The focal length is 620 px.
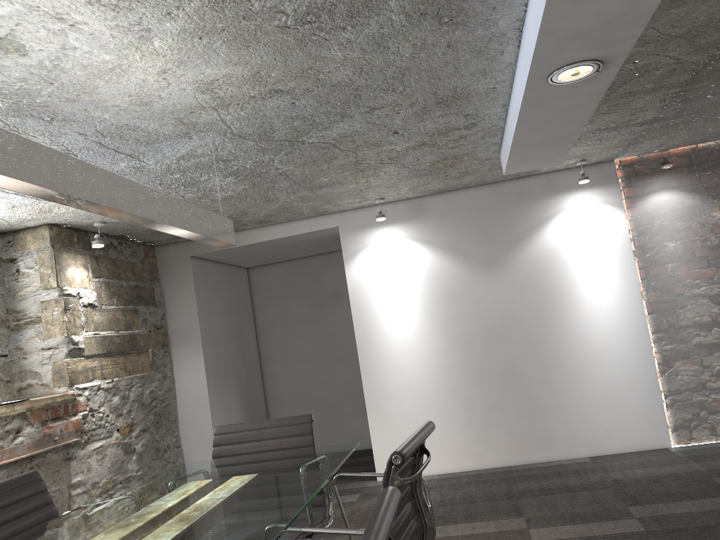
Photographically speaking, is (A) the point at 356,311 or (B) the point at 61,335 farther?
(A) the point at 356,311

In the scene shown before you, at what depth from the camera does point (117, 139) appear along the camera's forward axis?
8.92 feet

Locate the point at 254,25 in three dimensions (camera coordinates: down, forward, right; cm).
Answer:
(-76, 194, -33)

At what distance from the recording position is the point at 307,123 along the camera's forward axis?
9.48 ft

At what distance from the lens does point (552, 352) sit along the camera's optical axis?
470 cm

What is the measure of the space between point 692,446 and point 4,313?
4487 mm

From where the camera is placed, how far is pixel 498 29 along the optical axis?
87.7 inches

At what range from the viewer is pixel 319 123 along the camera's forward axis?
115 inches

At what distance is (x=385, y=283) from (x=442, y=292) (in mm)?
454

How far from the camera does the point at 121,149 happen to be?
285 centimetres

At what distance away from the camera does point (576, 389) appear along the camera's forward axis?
15.2 ft

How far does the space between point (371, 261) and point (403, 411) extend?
1.21 metres

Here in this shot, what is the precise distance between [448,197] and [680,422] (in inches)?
89.6

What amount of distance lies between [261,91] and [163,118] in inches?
17.5

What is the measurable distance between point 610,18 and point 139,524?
6.90 feet

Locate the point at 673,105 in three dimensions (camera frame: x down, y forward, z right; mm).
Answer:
(-886, 3364, 1694)

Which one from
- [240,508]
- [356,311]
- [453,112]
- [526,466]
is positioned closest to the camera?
[240,508]

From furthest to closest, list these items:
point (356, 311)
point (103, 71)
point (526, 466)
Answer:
point (356, 311)
point (526, 466)
point (103, 71)

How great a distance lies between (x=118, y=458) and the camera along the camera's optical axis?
421 centimetres

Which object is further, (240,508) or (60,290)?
(60,290)

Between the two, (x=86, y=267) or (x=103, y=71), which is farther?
(x=86, y=267)

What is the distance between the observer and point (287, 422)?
2788 mm

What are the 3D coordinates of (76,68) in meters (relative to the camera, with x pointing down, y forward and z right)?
(-0.66, 2.04, -0.93)
